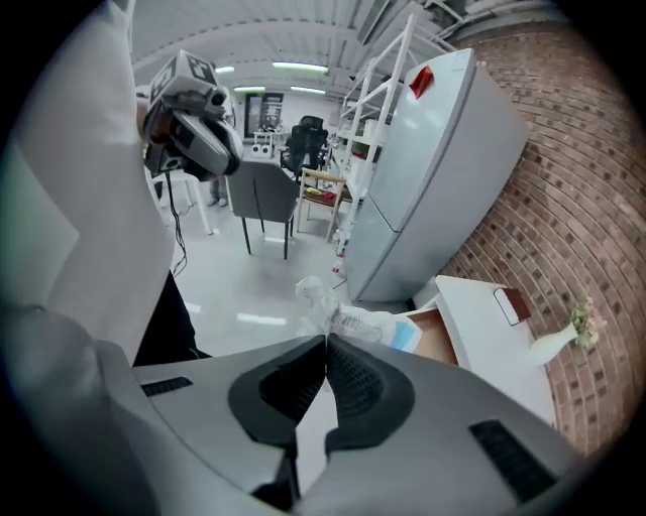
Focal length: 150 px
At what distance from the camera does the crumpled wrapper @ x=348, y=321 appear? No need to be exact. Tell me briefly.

Around 5 inches.

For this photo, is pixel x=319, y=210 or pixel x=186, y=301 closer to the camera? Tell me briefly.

Closer: pixel x=186, y=301

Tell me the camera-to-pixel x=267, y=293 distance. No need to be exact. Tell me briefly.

47 inches or so.

